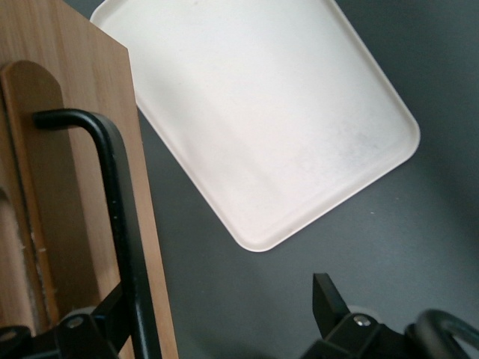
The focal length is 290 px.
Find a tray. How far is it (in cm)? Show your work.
Location: (265, 95)
Endpoints: (164, 142), (346, 19)
Size in pixels = √((346 − 164)² + (142 − 19)²) = 220 px
Actual size ≈ 27.5 cm
Depth = focal length × actual size / size in pixels = 290 × 27.5 / 220 = 36.2 cm
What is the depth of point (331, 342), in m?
0.082
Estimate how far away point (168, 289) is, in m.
0.420
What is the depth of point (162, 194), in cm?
40.0
